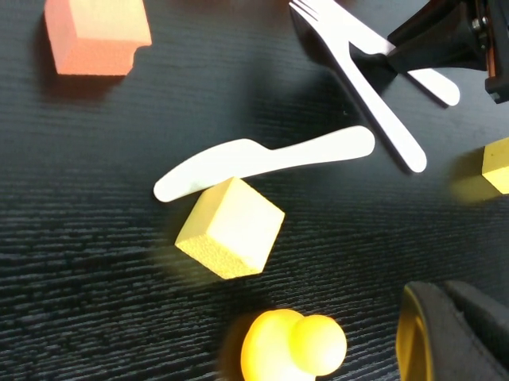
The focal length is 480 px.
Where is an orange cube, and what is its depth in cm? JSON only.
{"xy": [96, 35], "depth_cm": 22.6}
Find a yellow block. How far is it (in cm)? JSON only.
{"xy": [231, 229], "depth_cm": 22.4}
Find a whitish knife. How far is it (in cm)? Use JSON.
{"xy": [242, 158], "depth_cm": 28.1}
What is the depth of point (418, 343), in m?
0.095
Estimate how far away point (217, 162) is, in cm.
27.0
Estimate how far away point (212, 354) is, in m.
0.243
